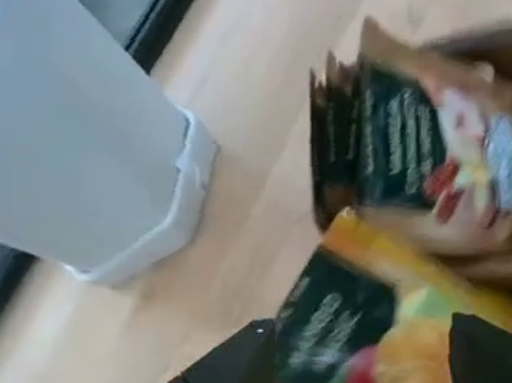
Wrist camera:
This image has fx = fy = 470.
Operator: Pulling the dark-printed sachets at pixel [405, 133] toward the side edge of the photo it's closest to: left or right?
Robot: right
Operator: Would the test x < width / 2 evaluate to true for the orange-yellow sachets at pixel [391, 379]?
Robot: no
Operator: If you scatter-plot the objects' pixel coordinates on matplotlib's default y-up axes without inverting them, which of the dark-printed sachets at pixel [405, 133] or the orange-yellow sachets at pixel [391, 379] is plotted lower?
Robot: the dark-printed sachets
Operator: To get the dark-printed sachets at pixel [405, 133] out of the picture by the shortest sideways route, do I slide it left or right?
Robot: right
